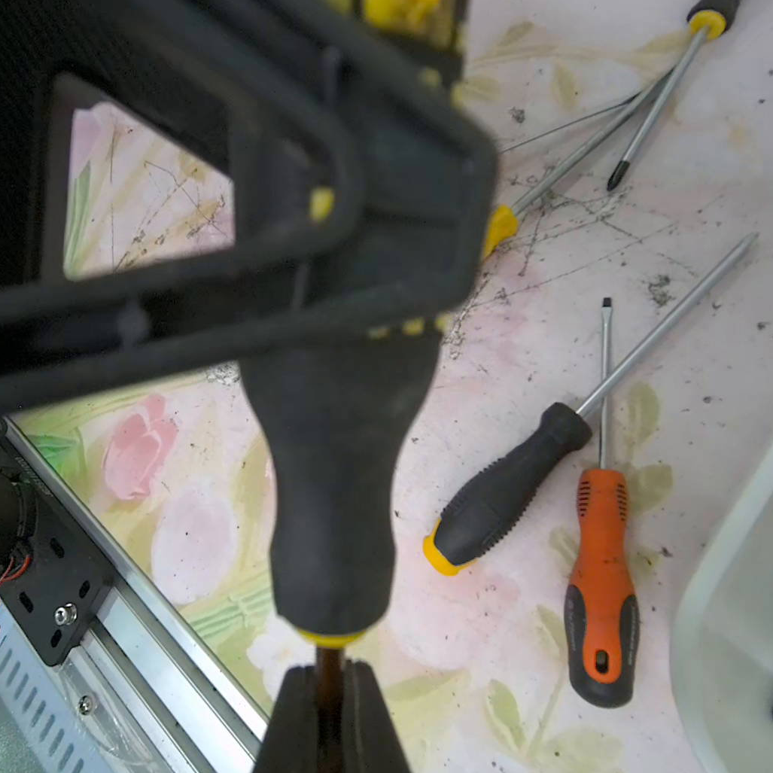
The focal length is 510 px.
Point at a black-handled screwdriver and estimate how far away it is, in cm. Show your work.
Position in the image: (488, 505)
Edges: (431, 563), (753, 241)
Span in pixels = √((753 − 431)² + (563 − 241)²) = 455 px
Real span ≈ 18.3 cm
Distance = focal length × real span ÷ span in pixels = 510 × 18.3 ÷ 455 = 20.5 cm
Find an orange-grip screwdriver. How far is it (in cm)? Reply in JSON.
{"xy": [603, 615], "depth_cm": 19.3}
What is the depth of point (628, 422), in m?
0.222
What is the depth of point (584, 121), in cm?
24.9
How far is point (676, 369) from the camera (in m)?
0.218
